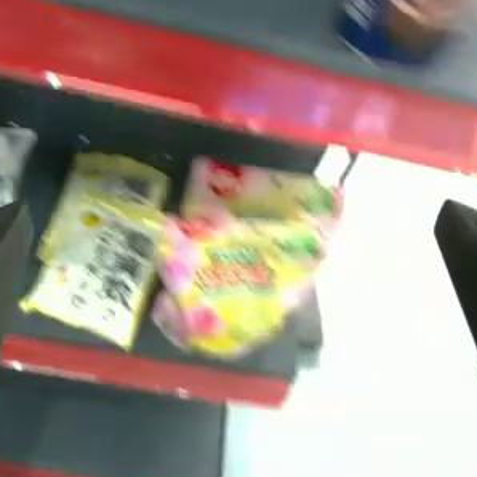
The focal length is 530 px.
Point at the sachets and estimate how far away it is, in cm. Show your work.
Pixel: (93, 253)
Edges: (45, 243), (151, 283)
Size in pixels = sqrt((151 - 45)**2 + (283 - 243)**2) = 113 px
Physical size ~ 14.2 cm
Distance from the camera = focal length * physical size / size in pixels = 530 * 14.2 / 113 = 66.6 cm
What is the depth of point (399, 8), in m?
0.268
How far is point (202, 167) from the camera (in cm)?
55.1
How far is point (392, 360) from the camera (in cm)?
126.1
